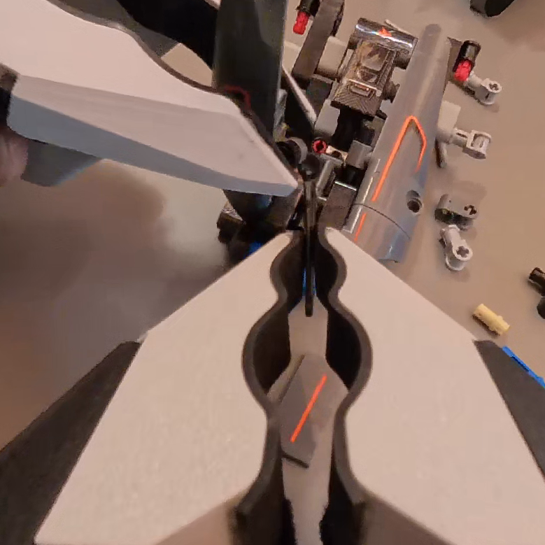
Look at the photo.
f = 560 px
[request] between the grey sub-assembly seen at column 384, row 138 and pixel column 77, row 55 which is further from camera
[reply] grey sub-assembly seen at column 384, row 138
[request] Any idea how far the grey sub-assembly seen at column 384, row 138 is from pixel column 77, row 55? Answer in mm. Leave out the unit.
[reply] 106
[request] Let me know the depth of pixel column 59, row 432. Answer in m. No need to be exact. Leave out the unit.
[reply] 0.08
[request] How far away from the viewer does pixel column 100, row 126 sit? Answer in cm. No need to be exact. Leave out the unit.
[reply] 11
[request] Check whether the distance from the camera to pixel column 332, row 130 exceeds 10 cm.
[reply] Yes
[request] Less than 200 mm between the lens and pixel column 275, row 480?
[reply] Yes
